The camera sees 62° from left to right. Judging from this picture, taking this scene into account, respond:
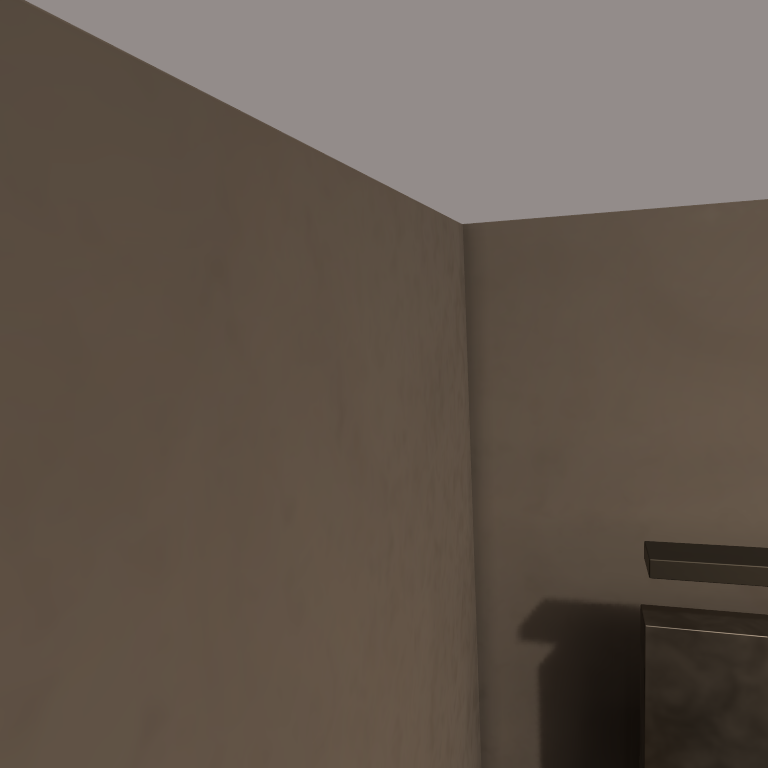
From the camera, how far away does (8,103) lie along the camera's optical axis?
0.765 feet

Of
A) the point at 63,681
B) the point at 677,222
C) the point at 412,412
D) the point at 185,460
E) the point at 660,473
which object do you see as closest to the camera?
the point at 63,681

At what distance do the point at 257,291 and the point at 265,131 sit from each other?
0.363 ft

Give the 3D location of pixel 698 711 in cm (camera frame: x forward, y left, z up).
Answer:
(98.2, -48.5, -50.6)

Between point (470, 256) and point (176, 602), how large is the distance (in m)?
0.987

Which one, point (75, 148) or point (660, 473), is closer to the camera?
point (75, 148)

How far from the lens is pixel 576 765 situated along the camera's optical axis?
4.289 ft

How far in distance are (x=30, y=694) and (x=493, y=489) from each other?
1.089m

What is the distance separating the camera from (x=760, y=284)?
1080 mm

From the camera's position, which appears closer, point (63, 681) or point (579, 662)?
point (63, 681)

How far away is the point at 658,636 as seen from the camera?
982 millimetres

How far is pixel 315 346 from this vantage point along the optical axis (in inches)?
20.03

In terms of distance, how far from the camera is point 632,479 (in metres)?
1.188

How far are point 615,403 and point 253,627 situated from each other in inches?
36.67

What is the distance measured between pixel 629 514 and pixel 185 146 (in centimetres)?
109.7

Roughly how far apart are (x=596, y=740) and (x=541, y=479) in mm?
552

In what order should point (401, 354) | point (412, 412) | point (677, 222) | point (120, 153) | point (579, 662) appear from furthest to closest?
point (579, 662)
point (677, 222)
point (412, 412)
point (401, 354)
point (120, 153)

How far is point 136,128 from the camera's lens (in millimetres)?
302

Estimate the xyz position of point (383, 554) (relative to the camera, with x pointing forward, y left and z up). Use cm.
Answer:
(68.4, 0.1, -18.3)

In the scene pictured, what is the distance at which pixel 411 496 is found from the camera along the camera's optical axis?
0.804 metres

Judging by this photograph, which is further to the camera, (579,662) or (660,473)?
(579,662)

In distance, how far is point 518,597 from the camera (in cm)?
128.7

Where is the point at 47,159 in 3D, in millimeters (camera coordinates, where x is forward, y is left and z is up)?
(250, 132, 88)
